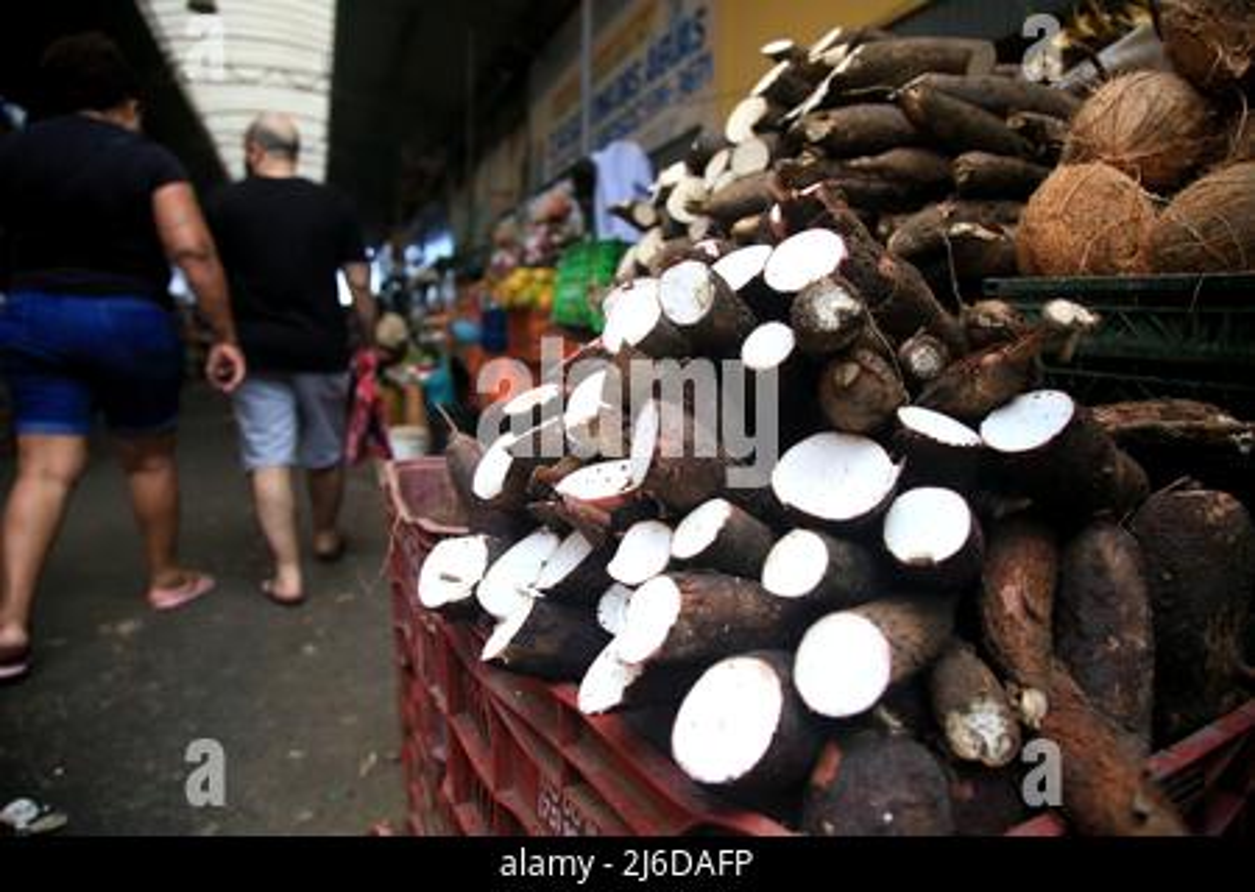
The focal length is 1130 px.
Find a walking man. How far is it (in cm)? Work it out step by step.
Pixel: (294, 338)
Endpoints: (283, 115), (299, 600)
Size in pixels = √((299 - 283)² + (600 - 115)²) = 485 px
Physical size ≈ 166.1 cm
Depth = focal length × physical size / size in pixels = 1130 × 166.1 / 485 = 387.0 cm
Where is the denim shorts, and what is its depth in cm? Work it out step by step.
Pixel: (291, 419)
Endpoints: (238, 425), (347, 413)
Size in pixels = √((347 - 238)² + (425 - 413)²) = 110 px
Physical size ≈ 38.0 cm
Depth = focal length × physical size / size in pixels = 1130 × 38.0 / 110 = 390.4 cm
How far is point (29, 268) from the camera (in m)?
3.263
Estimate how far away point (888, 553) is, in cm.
160.9
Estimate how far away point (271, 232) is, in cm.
379.9
